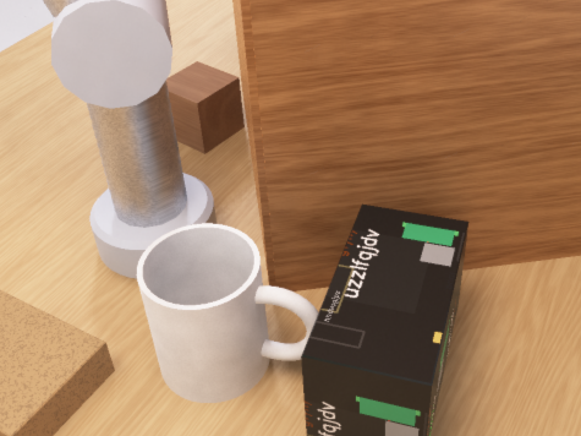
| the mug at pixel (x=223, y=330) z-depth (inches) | 15.8 |
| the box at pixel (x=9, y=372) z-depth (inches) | 16.9 |
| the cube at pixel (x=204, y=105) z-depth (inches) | 23.9 |
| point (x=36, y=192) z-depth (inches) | 23.7 |
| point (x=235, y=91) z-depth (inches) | 24.8 |
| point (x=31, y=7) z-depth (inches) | 100.6 |
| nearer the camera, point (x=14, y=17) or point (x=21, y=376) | point (x=21, y=376) |
